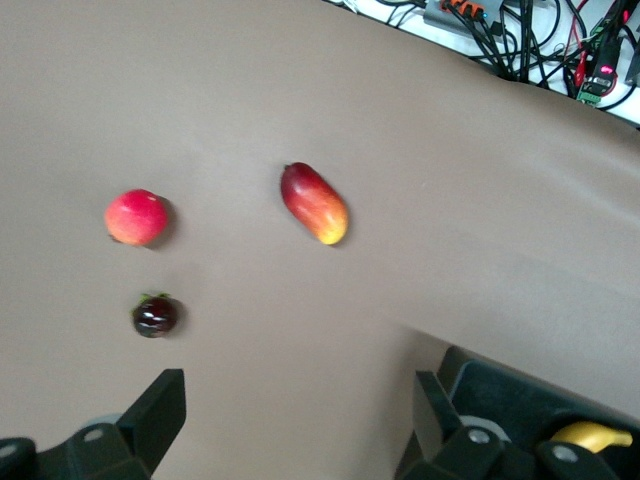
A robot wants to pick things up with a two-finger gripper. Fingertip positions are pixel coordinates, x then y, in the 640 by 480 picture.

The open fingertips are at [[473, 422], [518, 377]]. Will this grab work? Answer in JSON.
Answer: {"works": false, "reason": "misses"}

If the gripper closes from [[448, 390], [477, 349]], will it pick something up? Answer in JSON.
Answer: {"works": true}

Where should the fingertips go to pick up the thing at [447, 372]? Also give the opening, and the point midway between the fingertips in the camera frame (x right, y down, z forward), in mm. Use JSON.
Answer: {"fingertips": [[466, 342], [473, 371]], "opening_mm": 36, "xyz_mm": [183, 140, 479]}

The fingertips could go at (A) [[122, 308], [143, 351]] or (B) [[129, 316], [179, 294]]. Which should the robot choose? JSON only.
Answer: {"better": "B", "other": "misses"}

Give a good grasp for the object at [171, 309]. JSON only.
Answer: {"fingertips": [[149, 290], [168, 340]]}

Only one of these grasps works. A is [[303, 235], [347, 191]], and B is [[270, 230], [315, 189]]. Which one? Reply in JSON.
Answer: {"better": "A", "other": "finger_hits_object"}

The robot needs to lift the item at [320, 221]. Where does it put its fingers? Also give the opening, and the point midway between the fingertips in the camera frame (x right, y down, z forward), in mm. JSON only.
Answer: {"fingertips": [[292, 223], [335, 180]], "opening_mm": 84, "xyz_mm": [-13, -58, 538]}

